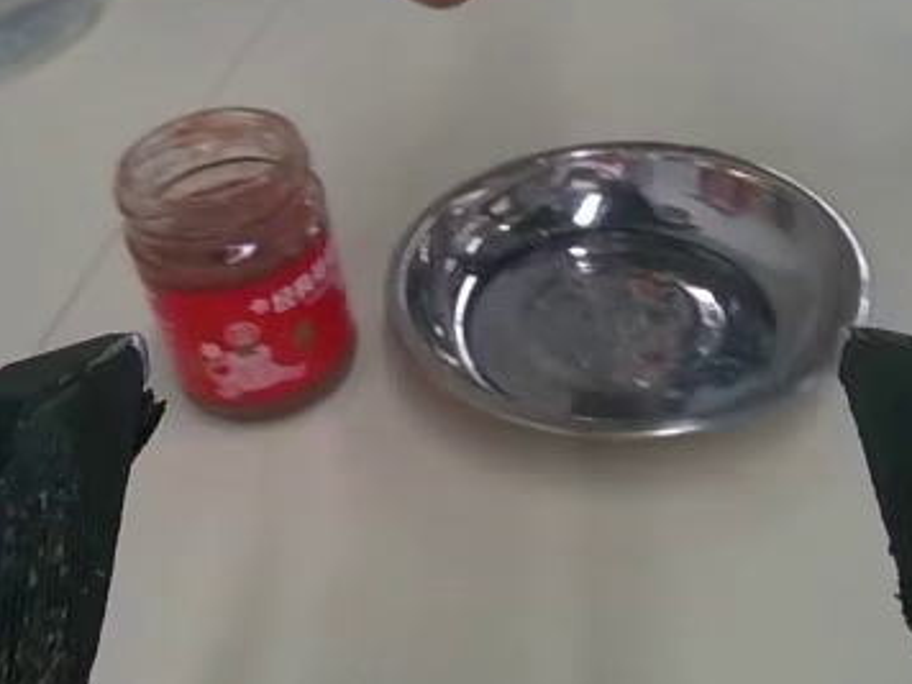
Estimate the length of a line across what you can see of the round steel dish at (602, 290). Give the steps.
Physical span ~ 13.9 cm
Edge pixels: (390, 290), (867, 290)
Apparent span = 867 - 390 = 477 px
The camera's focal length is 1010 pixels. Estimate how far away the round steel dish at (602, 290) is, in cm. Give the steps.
Distance = focal length * physical span / apparent span = 1010 * 13.9 / 477 = 29.4 cm
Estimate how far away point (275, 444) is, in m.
0.303
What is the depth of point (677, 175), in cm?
34.3
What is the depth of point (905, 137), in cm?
38.8
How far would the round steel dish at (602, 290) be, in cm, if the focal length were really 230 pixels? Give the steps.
Distance = focal length * physical span / apparent span = 230 * 13.9 / 477 = 6.7 cm
